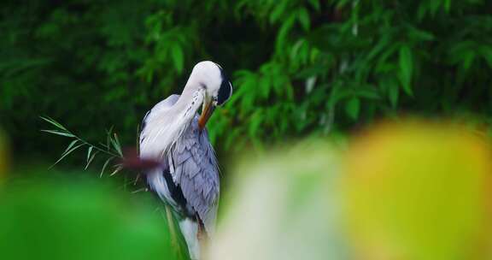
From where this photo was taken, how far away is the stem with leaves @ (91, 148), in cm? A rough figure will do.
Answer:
around 333 cm
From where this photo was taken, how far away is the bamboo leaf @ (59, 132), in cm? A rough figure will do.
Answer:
around 324 cm
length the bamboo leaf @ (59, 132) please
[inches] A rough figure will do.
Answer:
around 4 in
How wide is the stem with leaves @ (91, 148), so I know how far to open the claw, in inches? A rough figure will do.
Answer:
around 6 in
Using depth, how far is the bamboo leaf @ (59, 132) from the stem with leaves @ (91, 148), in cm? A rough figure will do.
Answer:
around 13 cm
